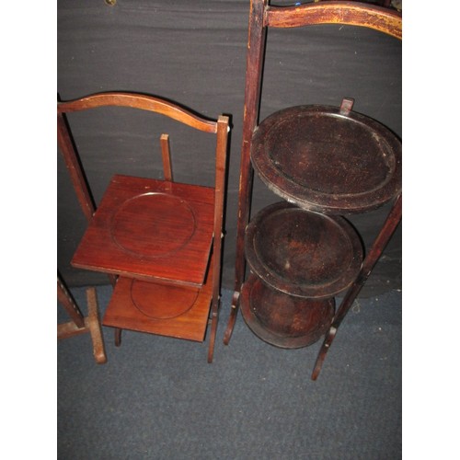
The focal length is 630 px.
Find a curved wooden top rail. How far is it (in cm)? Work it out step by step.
Location: (142, 105)
Opposite edges: (59, 103), (215, 121)
Size in the image = √((215 − 59)² + (121 − 103)²) = 157 px
True size ≈ 27.5 cm
Distance from the camera = focal length × true size / size in the image = 630 × 27.5 / 157 = 110.4 cm
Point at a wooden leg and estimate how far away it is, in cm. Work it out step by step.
Location: (360, 280)
Opposite edges: (312, 379), (400, 195)
Size in the image = √((400 − 312)² + (379 − 195)²) = 204 px
True size ≈ 40.4 cm
Distance from the camera = focal length × true size / size in the image = 630 × 40.4 / 204 = 124.8 cm
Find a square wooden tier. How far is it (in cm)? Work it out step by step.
Location: (151, 232)
Opposite edges: (81, 241), (212, 226)
Size in the image = √((212 − 81)² + (241 − 226)²) = 132 px
True size ≈ 27.3 cm
Distance from the camera = focal length × true size / size in the image = 630 × 27.3 / 132 = 130.3 cm
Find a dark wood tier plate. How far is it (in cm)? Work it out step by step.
Location: (328, 159)
Opposite edges: (253, 143), (400, 176)
Size in the image = √((400 − 253)² + (176 − 143)²) = 151 px
True size ≈ 27.3 cm
Distance from the camera = focal length × true size / size in the image = 630 × 27.3 / 151 = 113.9 cm
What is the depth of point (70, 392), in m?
1.615
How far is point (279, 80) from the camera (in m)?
1.315
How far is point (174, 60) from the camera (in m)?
1.287
